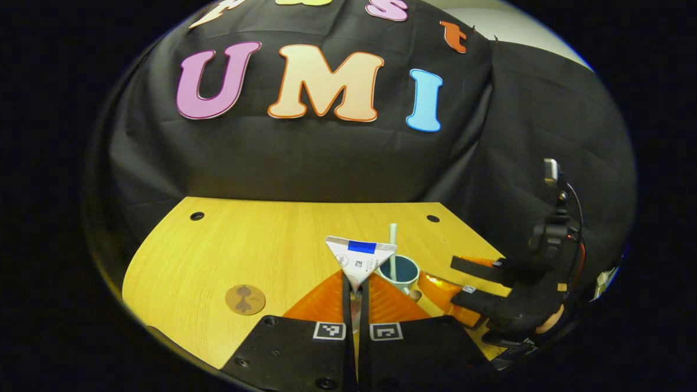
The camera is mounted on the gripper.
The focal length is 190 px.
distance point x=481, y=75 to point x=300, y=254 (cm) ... 108.9
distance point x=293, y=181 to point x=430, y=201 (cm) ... 60.7
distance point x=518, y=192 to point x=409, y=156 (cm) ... 53.5
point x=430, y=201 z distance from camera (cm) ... 80.9
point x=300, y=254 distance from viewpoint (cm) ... 42.3
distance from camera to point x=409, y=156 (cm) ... 65.1
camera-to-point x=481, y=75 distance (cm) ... 52.6
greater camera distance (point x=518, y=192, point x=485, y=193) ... point x=485, y=193
